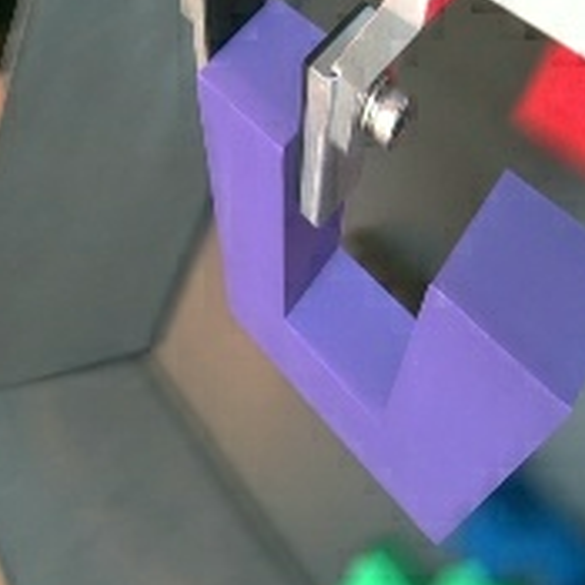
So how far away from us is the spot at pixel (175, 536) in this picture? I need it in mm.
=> 499mm
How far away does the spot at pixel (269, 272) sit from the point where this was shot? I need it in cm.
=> 16.7cm
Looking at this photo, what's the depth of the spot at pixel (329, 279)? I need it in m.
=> 0.186m
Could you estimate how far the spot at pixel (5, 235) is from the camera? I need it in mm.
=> 499mm
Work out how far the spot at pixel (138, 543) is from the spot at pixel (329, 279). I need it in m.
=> 0.392m
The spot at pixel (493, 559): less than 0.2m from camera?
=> Nope
